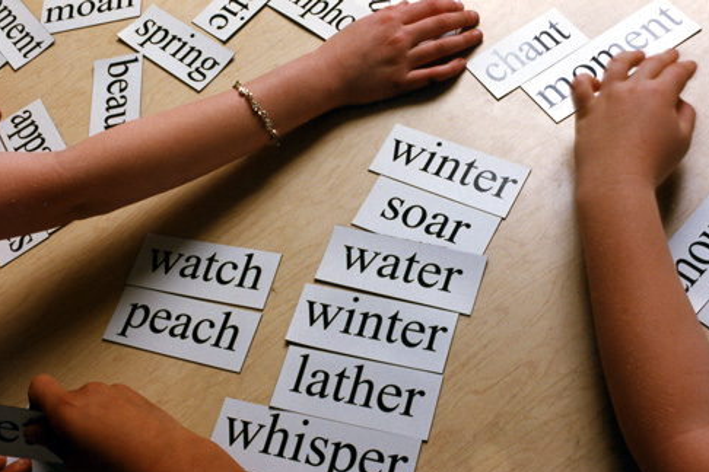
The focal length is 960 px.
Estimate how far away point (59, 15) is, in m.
0.824
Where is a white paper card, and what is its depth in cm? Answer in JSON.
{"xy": [372, 328], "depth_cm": 67.6}
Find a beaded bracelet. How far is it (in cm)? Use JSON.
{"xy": [258, 111], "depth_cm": 72.1}
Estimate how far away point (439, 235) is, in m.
0.697
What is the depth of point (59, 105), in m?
0.784
